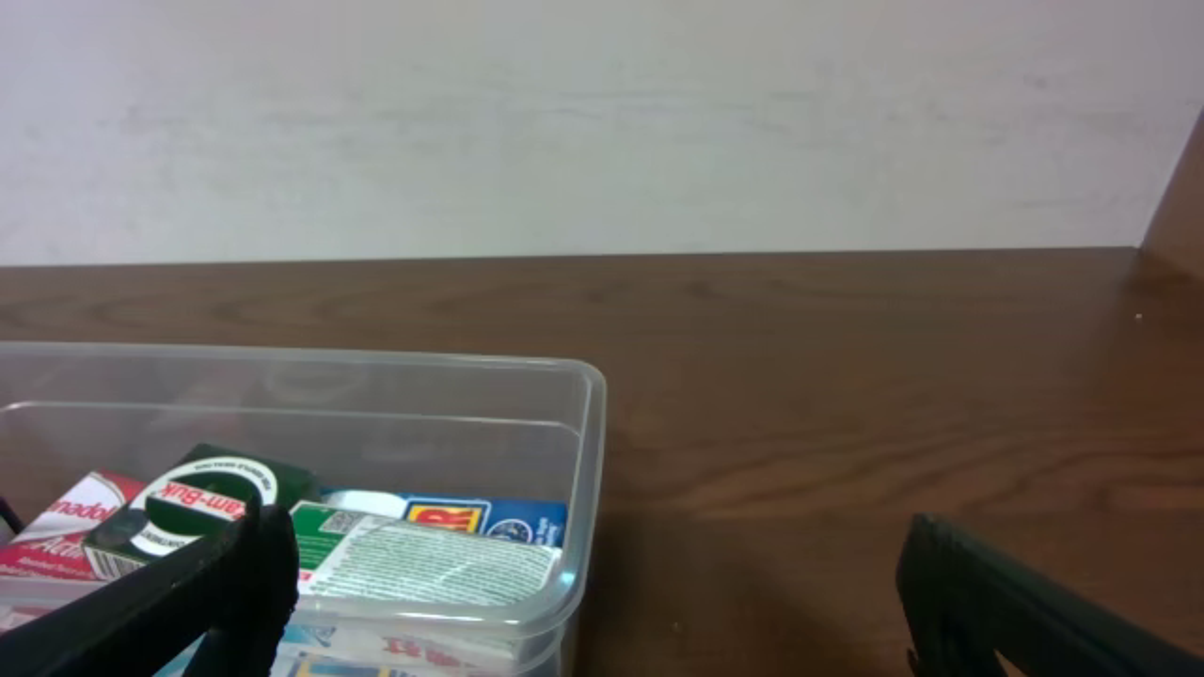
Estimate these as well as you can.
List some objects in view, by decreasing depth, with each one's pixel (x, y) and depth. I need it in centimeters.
- clear plastic bin: [463, 425]; 30.4 cm
- blue and yellow box: [525, 521]; 27.7 cm
- green box: [209, 489]; 25.9 cm
- red and white box: [49, 546]; 25.6 cm

